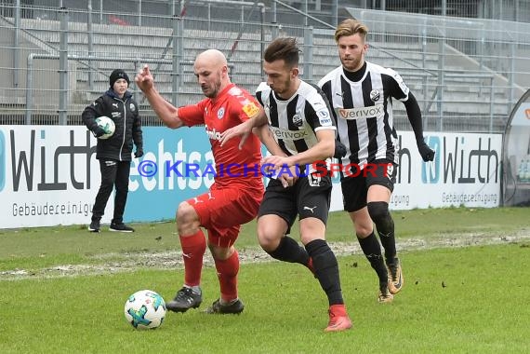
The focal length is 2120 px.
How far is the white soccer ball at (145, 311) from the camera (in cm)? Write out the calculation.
Opposite edges: (124, 309), (166, 309)
Real span ~ 29.9 cm
Span in the image = 166 - 124 = 42 px
Depth = focal length * real span / span in the image = 2120 * 29.9 / 42 = 1509.2 cm
